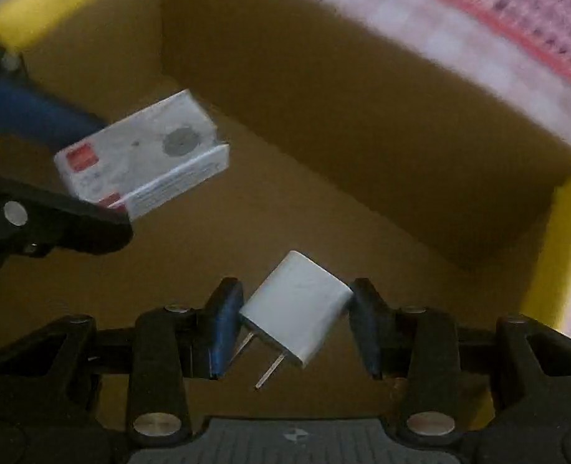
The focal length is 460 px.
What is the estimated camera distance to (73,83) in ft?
0.716

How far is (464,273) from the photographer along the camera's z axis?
10.03 inches

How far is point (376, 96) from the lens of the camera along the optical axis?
0.662 ft

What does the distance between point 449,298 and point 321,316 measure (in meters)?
0.148

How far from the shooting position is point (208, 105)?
0.938 ft

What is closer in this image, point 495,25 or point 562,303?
point 562,303

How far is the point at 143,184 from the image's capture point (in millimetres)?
146

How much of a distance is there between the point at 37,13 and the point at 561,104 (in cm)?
40.6

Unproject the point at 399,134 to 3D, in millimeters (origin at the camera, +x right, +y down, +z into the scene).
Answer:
(54, -45, 211)

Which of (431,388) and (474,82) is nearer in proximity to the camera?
(431,388)

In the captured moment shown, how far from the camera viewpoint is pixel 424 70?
0.582ft

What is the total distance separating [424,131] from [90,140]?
0.141 metres

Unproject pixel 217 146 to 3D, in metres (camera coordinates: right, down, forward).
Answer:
(-0.023, -0.029, 0.157)

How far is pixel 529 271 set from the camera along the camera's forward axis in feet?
0.536

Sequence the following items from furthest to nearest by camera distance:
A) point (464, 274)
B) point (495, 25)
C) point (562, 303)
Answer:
point (495, 25), point (464, 274), point (562, 303)

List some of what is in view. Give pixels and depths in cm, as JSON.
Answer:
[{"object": "white plug charger", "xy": [295, 305], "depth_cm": 13.0}]

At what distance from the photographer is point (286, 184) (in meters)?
0.270

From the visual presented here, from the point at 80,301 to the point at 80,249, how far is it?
10.5 centimetres
